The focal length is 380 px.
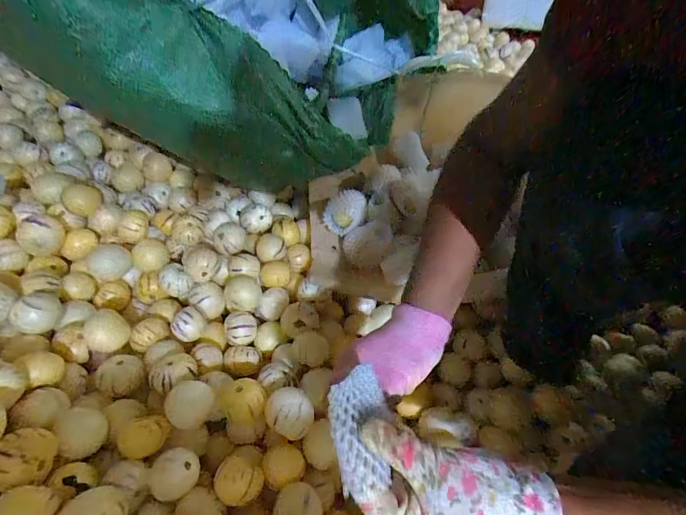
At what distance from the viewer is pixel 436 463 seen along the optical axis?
0.24 meters

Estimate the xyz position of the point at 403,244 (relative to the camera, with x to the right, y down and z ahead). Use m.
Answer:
(0.095, -0.021, 0.605)

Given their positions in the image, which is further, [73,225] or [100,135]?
[100,135]

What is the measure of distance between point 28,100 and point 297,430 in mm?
922

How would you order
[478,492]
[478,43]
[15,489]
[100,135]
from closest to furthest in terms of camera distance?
[478,492] < [15,489] < [100,135] < [478,43]

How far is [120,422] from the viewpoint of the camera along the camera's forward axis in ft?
1.33

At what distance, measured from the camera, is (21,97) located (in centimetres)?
83.8

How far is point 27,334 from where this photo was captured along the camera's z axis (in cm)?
45.6

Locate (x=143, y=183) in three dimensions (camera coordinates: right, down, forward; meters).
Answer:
(-0.352, -0.130, 0.678)

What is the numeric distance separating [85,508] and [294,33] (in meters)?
0.64

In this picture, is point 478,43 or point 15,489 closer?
point 15,489

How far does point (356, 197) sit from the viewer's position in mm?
600

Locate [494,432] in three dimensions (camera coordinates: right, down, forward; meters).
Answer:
(0.193, 0.222, 0.487)

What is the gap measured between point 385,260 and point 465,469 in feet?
1.26

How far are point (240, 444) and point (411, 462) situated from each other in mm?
266

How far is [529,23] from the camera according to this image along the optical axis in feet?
5.05

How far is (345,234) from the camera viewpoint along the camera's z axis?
0.60 meters

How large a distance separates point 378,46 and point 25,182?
2.136 ft

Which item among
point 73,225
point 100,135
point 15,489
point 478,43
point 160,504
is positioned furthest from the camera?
point 478,43

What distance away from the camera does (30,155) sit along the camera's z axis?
651 mm

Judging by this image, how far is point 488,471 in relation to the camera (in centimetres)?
24.7

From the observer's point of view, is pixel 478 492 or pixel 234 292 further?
pixel 234 292

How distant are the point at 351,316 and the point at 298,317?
9.7cm
